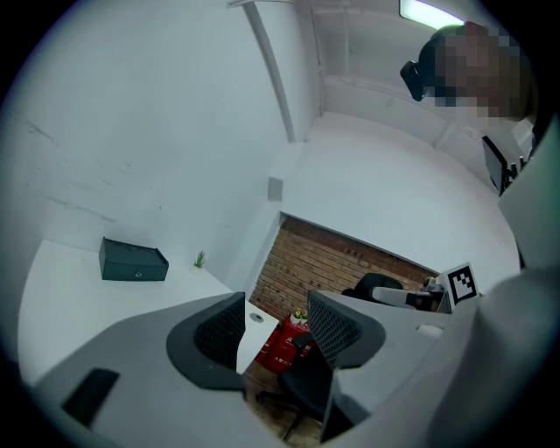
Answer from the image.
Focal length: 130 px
**Estimate, in the real 3D scene, the distance from the spot at pixel (346, 118) to the spot at pixel (396, 214).**
59.8 inches

**Measure how far the spot at pixel (325, 121) and the spot at pixel (219, 116) are from each other.**
65.4 inches

**What depth would a depth sensor at the camera report for the spot at pixel (208, 230)?**
31.3 inches

**what is distance of the spot at pixel (306, 104) to the camera**
46.6 inches

